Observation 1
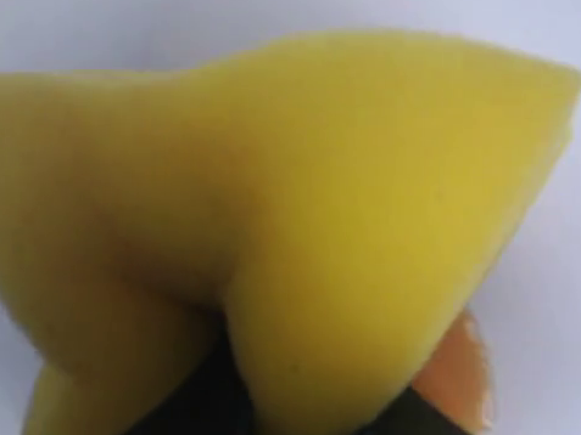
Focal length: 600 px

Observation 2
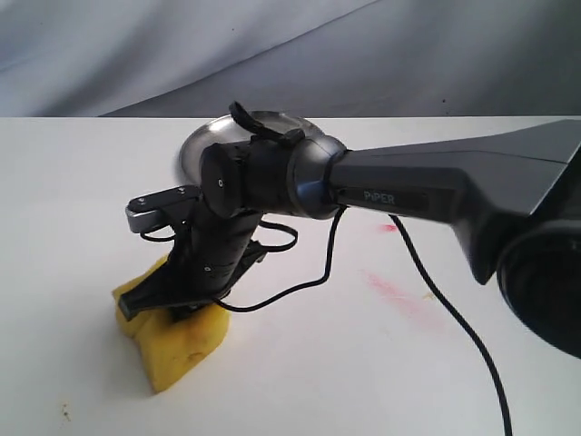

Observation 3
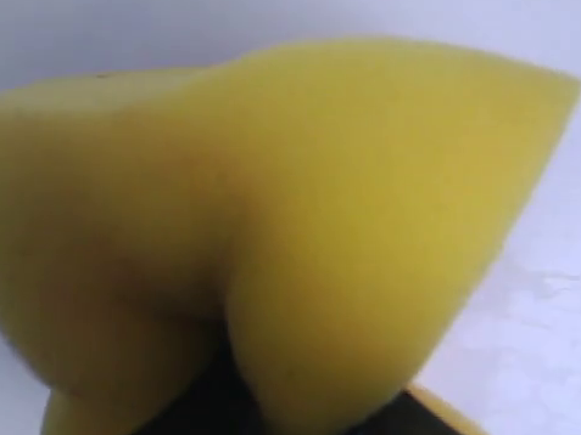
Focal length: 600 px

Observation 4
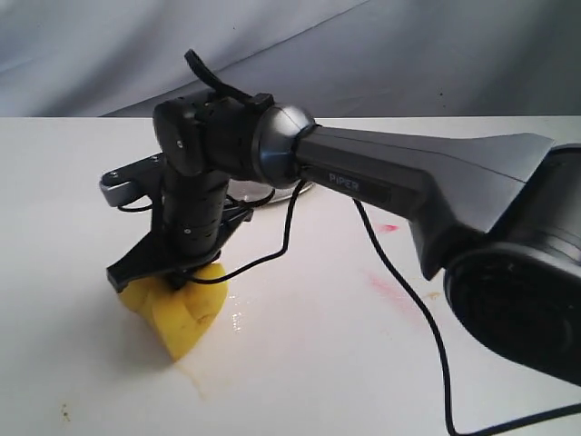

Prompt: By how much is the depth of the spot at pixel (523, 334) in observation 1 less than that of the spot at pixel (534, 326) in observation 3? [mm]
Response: 27 mm

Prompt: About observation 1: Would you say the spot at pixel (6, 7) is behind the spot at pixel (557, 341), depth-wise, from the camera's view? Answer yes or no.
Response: yes

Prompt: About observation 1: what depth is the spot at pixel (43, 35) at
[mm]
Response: about 167 mm

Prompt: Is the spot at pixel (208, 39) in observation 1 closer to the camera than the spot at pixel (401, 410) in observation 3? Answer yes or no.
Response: no

